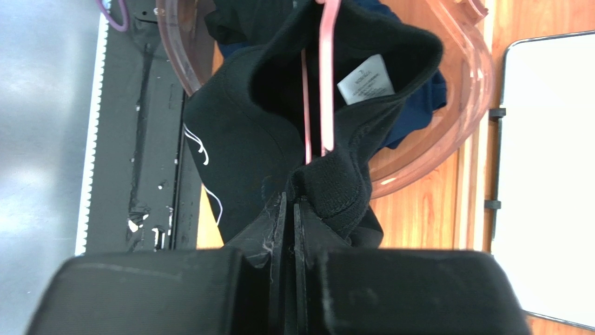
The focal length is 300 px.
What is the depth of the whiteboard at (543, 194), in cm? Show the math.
Physical span ≈ 41.6 cm
Opposite edges: (543, 38), (543, 316)
Span in the image = 316 - 38 = 278 px
Depth = focal length × physical span / span in the image = 300 × 41.6 / 278 = 44.9 cm
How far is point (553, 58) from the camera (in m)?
0.445
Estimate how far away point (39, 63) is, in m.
0.427
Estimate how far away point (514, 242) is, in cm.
45.6
